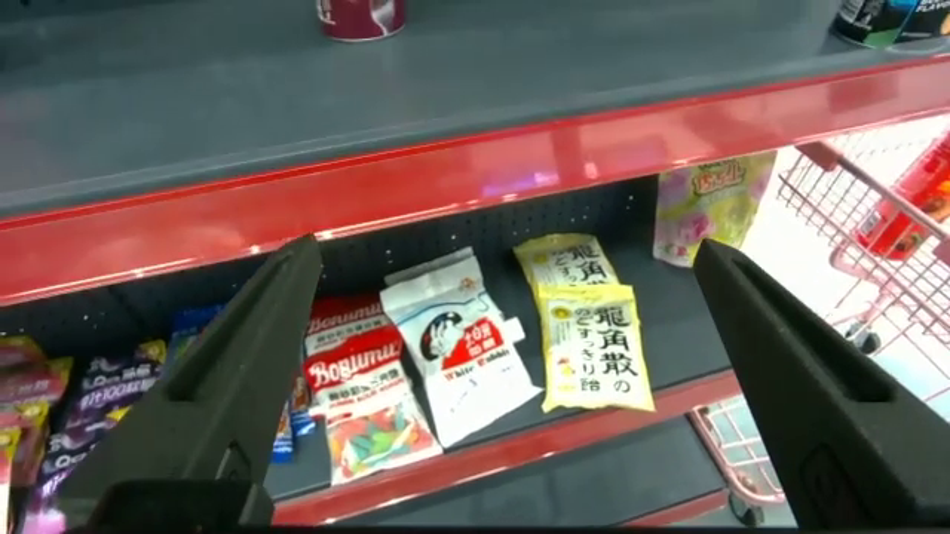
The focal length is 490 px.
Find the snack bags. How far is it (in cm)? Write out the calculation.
Location: (594, 349)
Endpoints: (546, 349), (641, 347)
Span in the image = √((641 - 546)² + (349 - 347)²) = 95 px
Real span ≈ 12.2 cm
Distance from the camera = focal length × real span / span in the image = 490 × 12.2 / 95 = 62.9 cm
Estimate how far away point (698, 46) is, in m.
0.319
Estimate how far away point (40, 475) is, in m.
0.555
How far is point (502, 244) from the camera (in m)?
0.769
